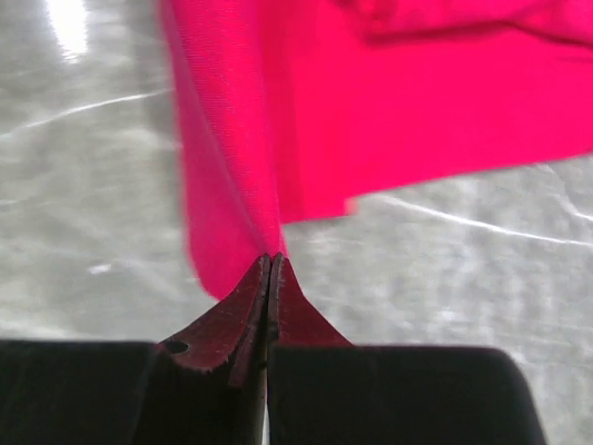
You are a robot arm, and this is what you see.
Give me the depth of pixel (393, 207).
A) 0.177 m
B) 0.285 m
B) 0.285 m

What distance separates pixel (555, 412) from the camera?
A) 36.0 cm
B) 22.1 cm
A) 36.0 cm

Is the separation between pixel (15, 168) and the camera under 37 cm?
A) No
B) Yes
B) Yes

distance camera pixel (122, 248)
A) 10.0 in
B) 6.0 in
A) 10.0 in

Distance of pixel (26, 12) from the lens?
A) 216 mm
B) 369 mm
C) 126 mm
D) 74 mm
A) 216 mm

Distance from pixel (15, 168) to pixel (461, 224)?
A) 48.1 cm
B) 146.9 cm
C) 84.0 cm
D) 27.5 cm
D) 27.5 cm

